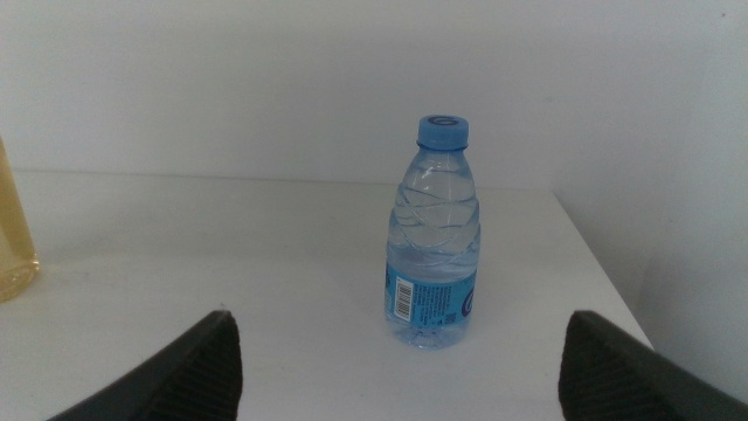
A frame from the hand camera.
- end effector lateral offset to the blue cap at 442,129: Right by 1.4 in.
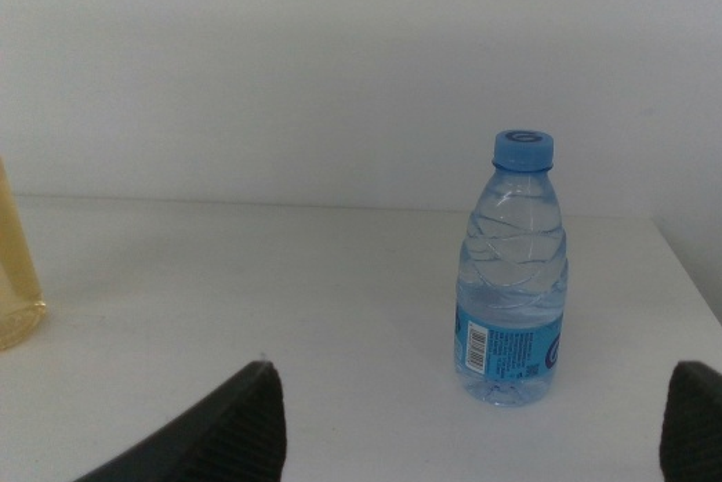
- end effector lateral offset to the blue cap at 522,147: Right by 1.4 in.
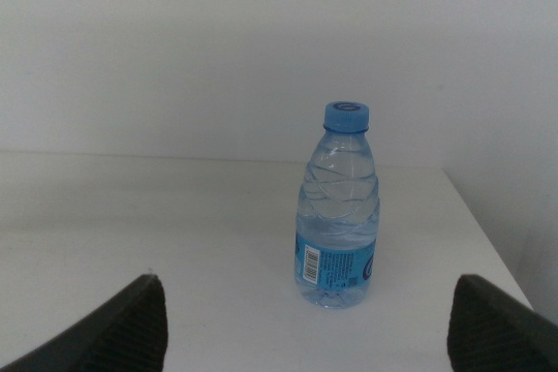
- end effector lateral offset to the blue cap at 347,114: Right by 1.5 in.
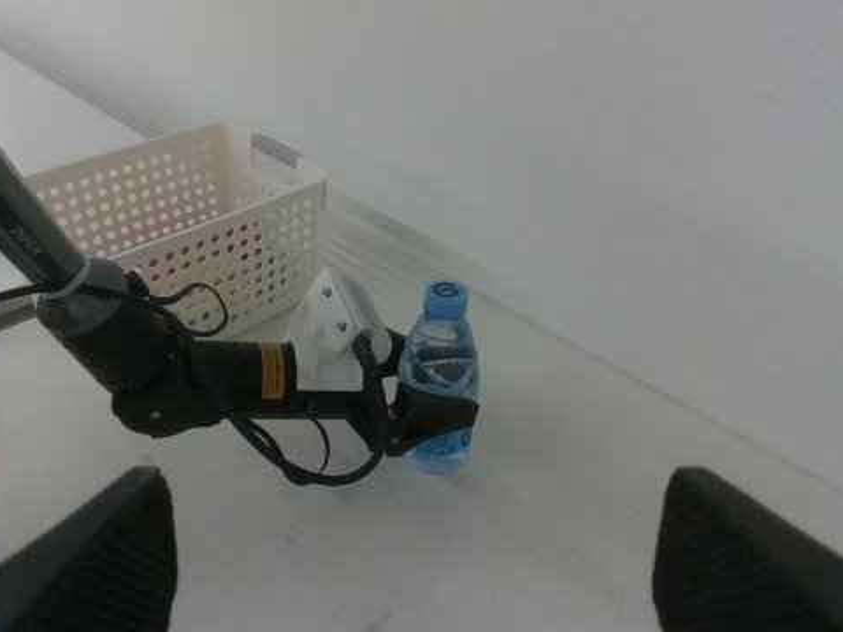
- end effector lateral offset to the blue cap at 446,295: Right by 1.8 in.
